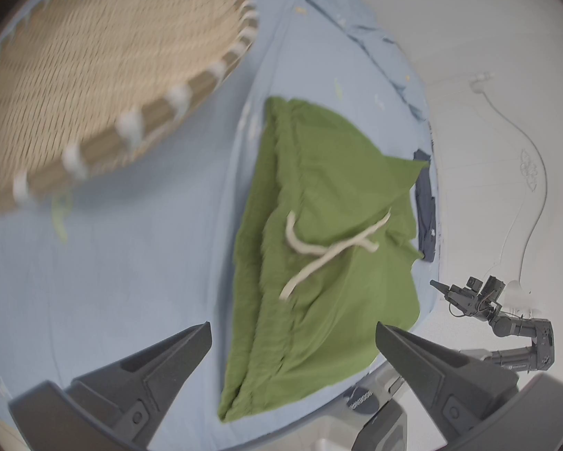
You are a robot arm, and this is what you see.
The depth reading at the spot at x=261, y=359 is 4.8 inches.
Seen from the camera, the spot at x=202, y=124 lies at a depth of 5.8 inches.
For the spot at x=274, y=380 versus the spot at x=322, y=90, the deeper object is the spot at x=322, y=90.
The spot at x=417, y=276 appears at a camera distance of 18.6 inches.
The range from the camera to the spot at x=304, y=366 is 6.2 inches.
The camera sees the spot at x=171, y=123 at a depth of 3.0 inches.
